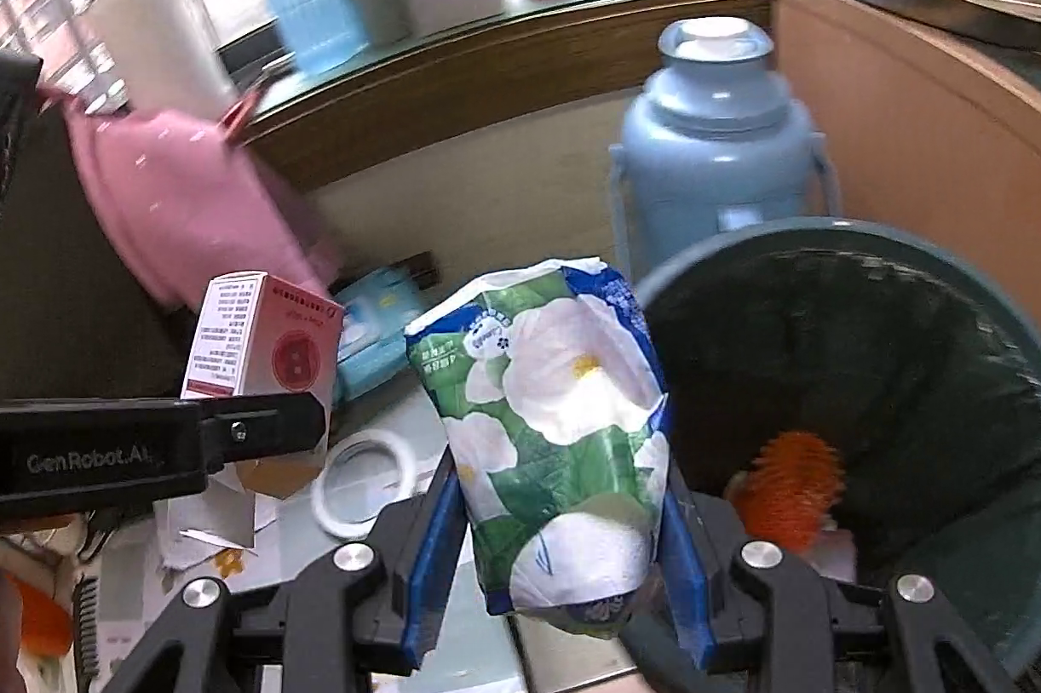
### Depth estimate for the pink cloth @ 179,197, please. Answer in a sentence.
The camera is separated from the pink cloth @ 179,197 by 0.332 m.

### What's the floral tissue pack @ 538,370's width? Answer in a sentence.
The breadth of the floral tissue pack @ 538,370 is about 0.044 m.

